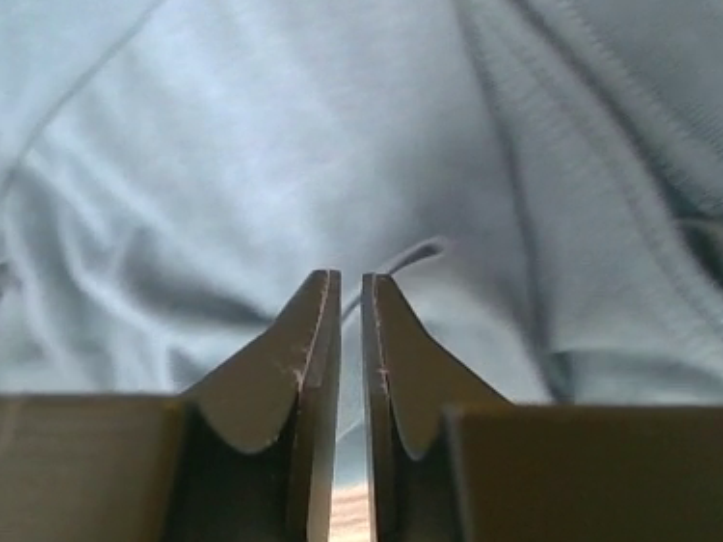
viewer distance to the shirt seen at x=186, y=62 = 19.7 cm
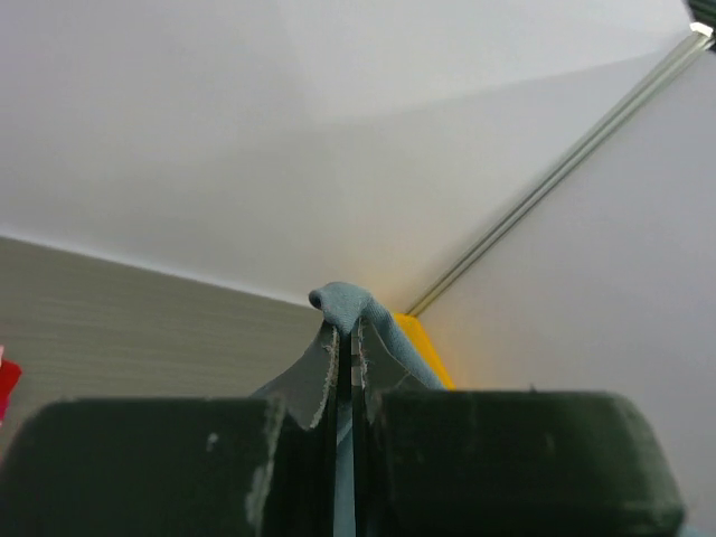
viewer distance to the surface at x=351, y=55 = 66.6 cm
